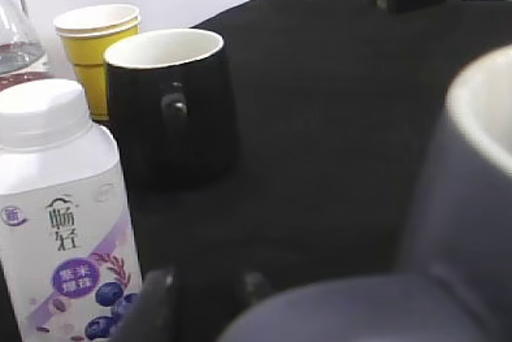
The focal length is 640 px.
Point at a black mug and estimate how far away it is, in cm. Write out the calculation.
Pixel: (169, 79)
Edges: (111, 117), (233, 99)
Apparent size = sqrt((233 - 111)^2 + (117 - 99)^2) = 123 px
Physical size: about 8.0 cm
Distance = focal length * physical size / apparent size = 640 * 8.0 / 123 = 41.6 cm
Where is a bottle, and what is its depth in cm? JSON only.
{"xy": [51, 171], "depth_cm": 24.8}
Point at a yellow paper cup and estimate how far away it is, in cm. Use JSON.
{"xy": [89, 31], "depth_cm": 49.7}
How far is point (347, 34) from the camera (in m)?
0.663
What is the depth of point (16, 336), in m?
0.299
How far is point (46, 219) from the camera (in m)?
0.249
